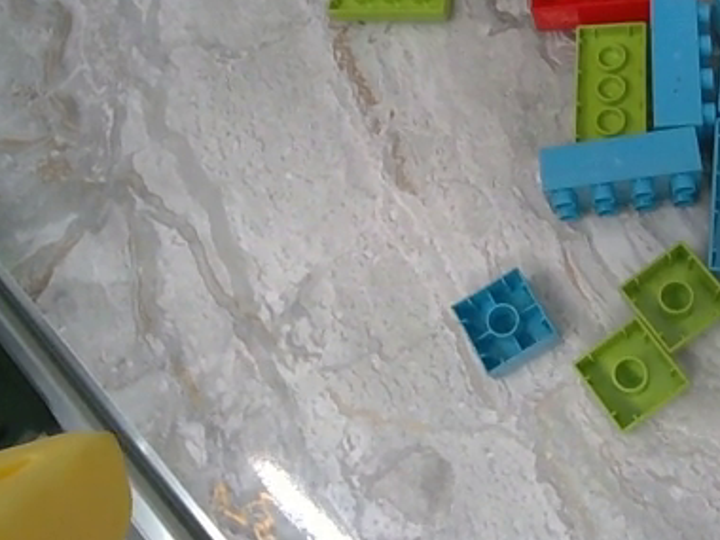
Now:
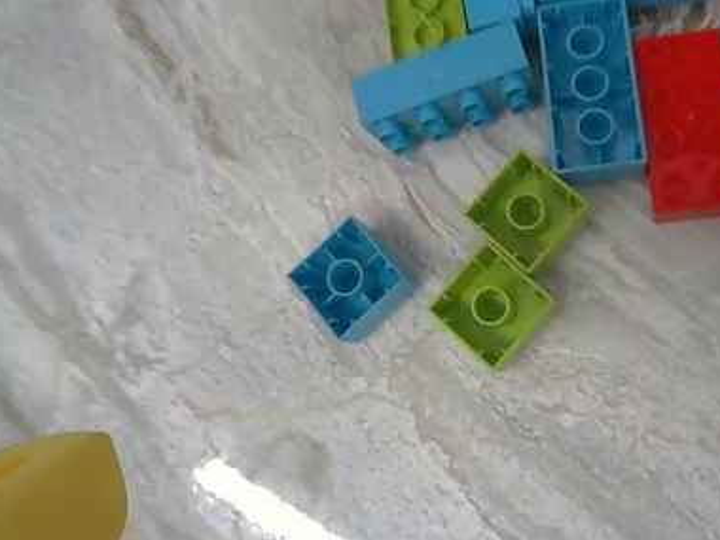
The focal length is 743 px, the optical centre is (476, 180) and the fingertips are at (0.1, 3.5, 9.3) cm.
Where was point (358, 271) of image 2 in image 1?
[515, 317]
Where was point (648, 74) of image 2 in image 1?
out of view
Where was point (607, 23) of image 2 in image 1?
out of view
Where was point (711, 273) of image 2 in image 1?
out of view
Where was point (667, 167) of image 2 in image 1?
out of view
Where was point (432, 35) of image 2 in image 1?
[613, 121]
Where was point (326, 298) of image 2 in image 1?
[480, 334]
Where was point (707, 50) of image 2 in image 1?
out of view
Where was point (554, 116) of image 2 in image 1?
[716, 218]
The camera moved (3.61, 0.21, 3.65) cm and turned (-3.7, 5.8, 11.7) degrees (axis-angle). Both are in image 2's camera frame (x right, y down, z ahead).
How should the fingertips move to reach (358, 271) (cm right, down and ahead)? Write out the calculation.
Same point in image 1: (515, 317)
Lens distortion: small
Corrected for the turn = (515, 317) rotated by (3.7, -5.8, -11.7) degrees = (462, 265)
Disparity in x = 462 - 358 = 104 px
Pixels from centre = 462 - 476 = -14 px
Depth = (focal length × move right - pixels from centre × move ahead) / disparity = (743 × 3.61 - (-14) × 3.65) / 104 = (2682.23 - (-51.1)) / 104 = 2733.33 / 104 = 26.3 cm
Right of the camera = (x - centre x) × depth / focal length = (358 - 476) × 26.3 / 743 = -4.2 cm
Down from the camera = (y - centre y) × depth / focal length = (271 - 180) × 26.3 / 743 = 3.2 cm
From the fingertips = (right, down, depth) - fingertips = (-4.2, 3.2, 26.3) - (0.1, 3.5, 9.3) = (-4.3, -0.3, 17.0) cm
Would closing now pinch that exact spot? no
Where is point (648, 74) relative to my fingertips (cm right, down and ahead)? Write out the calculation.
Same point in image 1: out of view, so can't triangulate
Estimated depth ≈ 25.8 cm
Right of the camera = (x - centre x) × depth / focal length = (648 - 476) × 25.8 / 743 = 6.0 cm
Down from the camera = (y - centre y) × depth / focal length = (74 - 180) × 25.8 / 743 = -3.7 cm
From the fingertips = (right, down, depth) - fingertips = (6.0, -3.7, 25.8) - (0.1, 3.5, 9.3) = (5.9, -7.2, 16.5) cm
Would closing now pinch that exact spot? no
